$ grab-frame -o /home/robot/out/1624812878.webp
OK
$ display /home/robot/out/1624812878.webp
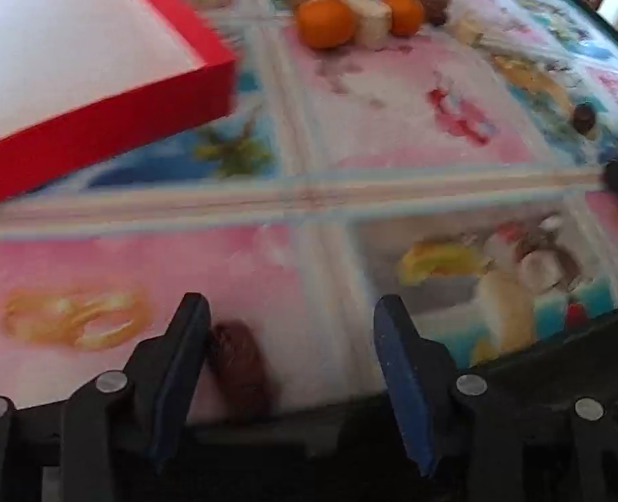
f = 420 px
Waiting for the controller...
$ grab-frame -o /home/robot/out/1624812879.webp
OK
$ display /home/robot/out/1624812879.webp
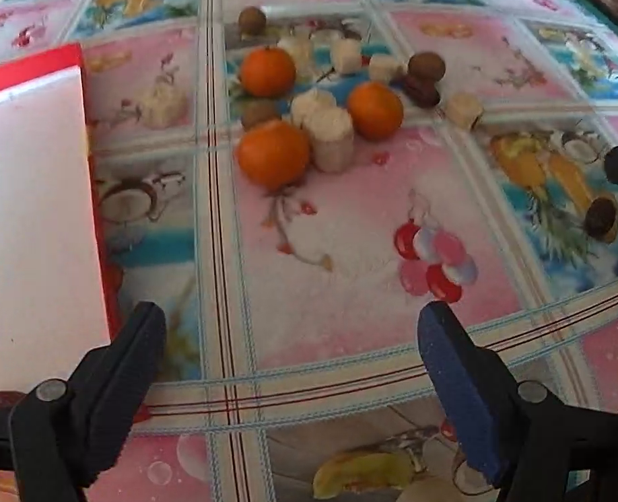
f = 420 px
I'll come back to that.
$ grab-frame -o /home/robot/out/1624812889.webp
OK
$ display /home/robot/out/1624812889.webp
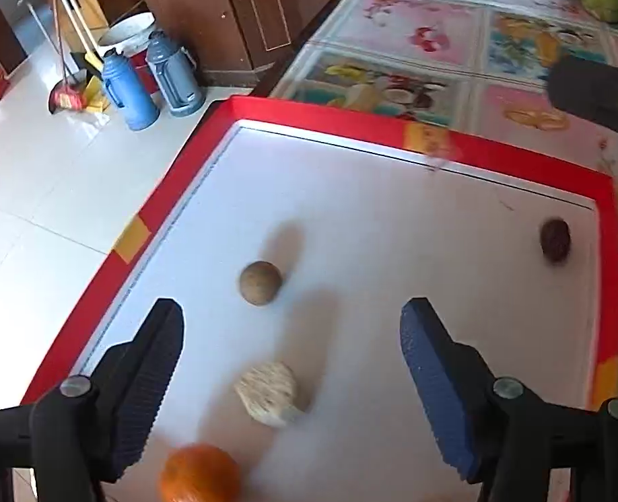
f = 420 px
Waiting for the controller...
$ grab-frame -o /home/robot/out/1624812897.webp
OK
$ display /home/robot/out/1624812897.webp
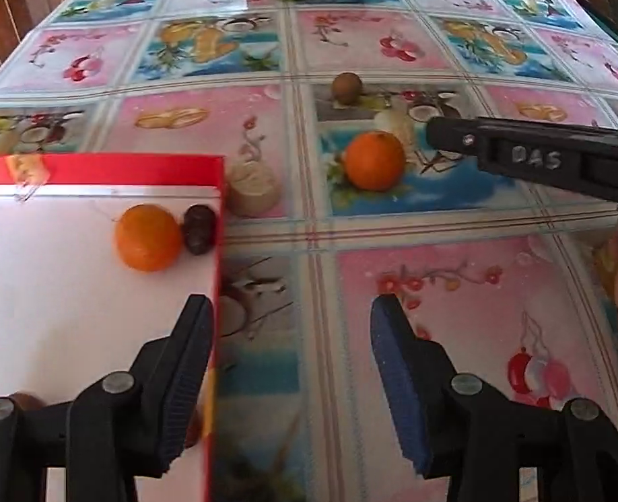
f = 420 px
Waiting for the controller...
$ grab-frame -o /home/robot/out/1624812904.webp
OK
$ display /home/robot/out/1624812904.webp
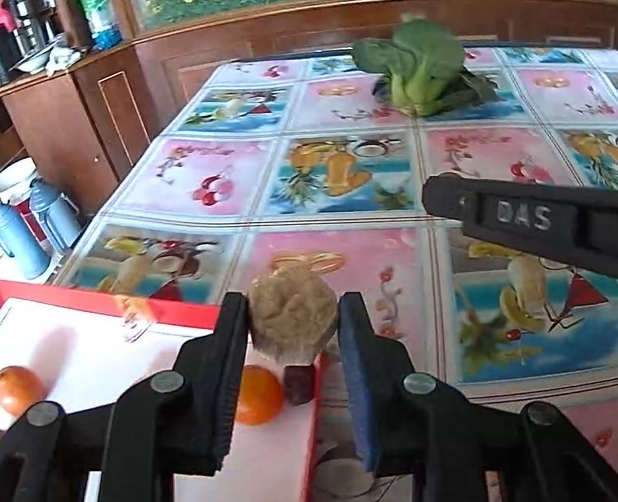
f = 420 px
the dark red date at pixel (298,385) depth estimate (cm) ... 20
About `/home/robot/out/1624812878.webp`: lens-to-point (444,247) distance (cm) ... 15
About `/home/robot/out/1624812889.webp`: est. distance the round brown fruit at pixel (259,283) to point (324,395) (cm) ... 6
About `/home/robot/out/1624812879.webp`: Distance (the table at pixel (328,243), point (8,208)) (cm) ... 17
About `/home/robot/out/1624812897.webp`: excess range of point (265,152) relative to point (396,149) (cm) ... 3
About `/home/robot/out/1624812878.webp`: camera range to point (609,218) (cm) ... 18
